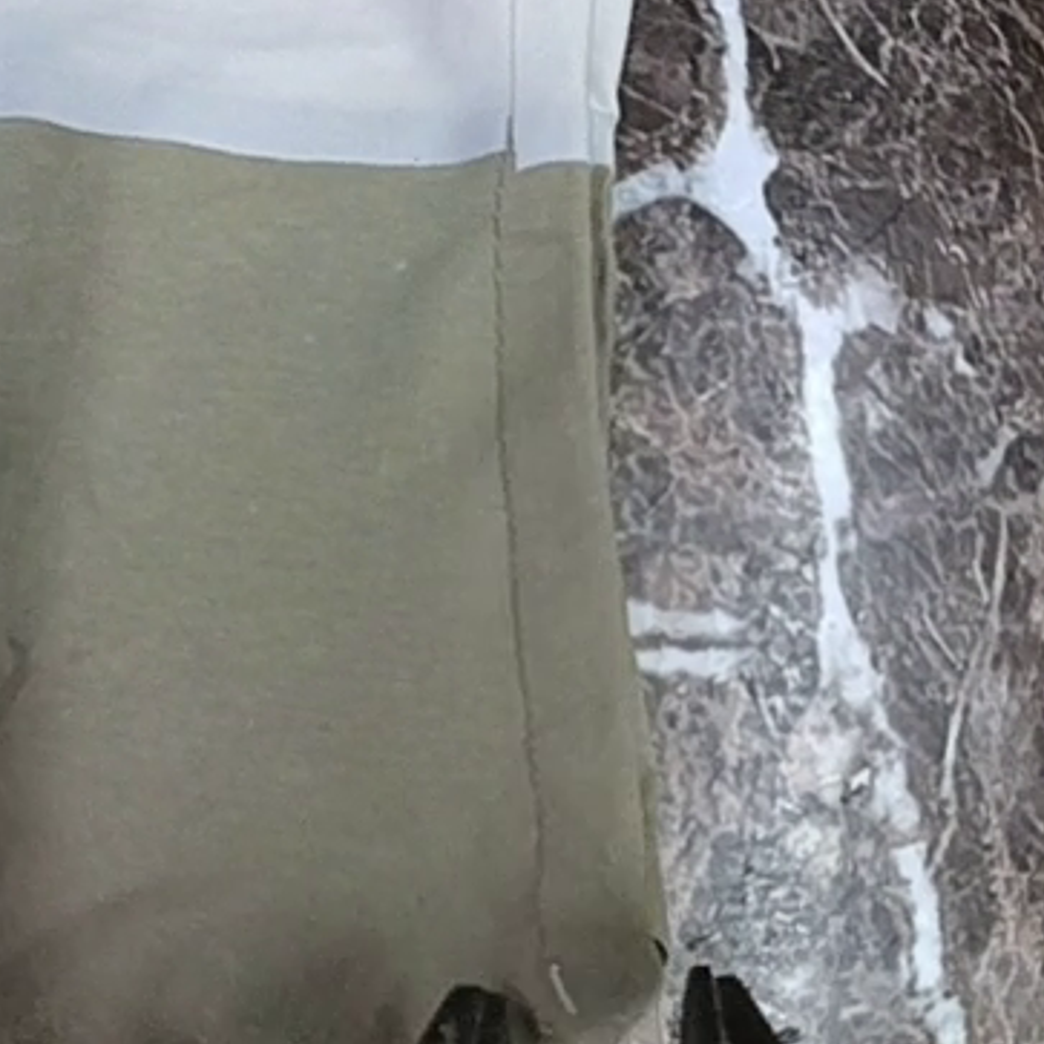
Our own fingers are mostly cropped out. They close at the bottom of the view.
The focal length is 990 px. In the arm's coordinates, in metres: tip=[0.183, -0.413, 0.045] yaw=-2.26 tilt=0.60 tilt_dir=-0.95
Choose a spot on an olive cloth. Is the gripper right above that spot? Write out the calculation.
Olive cloth: pixel (159, 697)
Where the gripper would land: (567, 962)
Error right in the picture: about -0.051 m
Error up in the picture: about 0.033 m
Picture right, in the arm's axes = (cos(yaw), sin(yaw)) = (cos(-2.26), sin(-2.26)) = (-0.636, -0.772)
Picture up, in the arm's axes = (-sin(yaw), cos(yaw)) = (0.772, -0.636)
Move = error right * picture right + error up * picture up = -0.051 * (-0.636, -0.772) + 0.033 * (0.772, -0.636) = (0.058, 0.018) m
Goal = tip + move = (0.183, -0.413) + (0.058, 0.018) = (0.241, -0.395) m
Distance to move = sqrt(0.058^2 + 0.018^2) = 0.061 m
Lined up (within 0.02 m)? 0.061 >= 0.02, so no
